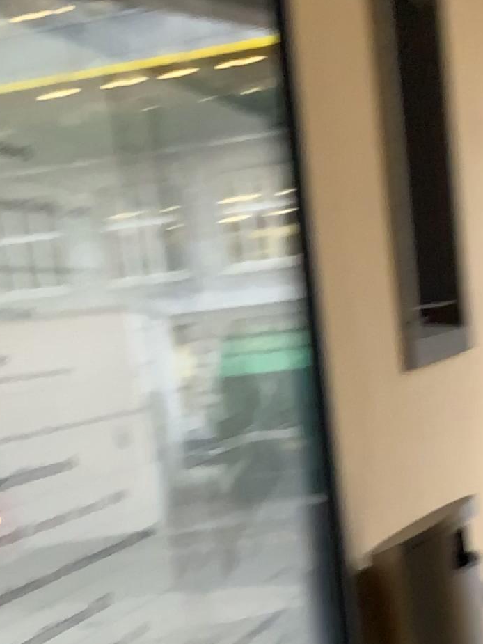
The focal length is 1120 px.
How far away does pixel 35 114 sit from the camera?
971 millimetres

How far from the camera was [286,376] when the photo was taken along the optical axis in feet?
4.87

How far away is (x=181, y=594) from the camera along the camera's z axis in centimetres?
113

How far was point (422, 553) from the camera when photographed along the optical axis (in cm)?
166

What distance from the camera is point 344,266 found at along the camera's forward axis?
78.7 inches

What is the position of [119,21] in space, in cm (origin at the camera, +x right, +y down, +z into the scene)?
(-12, -29, 115)

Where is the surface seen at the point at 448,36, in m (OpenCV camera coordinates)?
(0.53, -0.72, 2.89)

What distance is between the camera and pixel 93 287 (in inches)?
40.3

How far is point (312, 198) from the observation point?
1833mm

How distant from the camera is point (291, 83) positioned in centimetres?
170

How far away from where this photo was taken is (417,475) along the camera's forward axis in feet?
8.48

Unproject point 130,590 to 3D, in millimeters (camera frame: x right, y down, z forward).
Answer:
(-103, 245, 1013)

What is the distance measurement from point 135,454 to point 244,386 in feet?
1.01
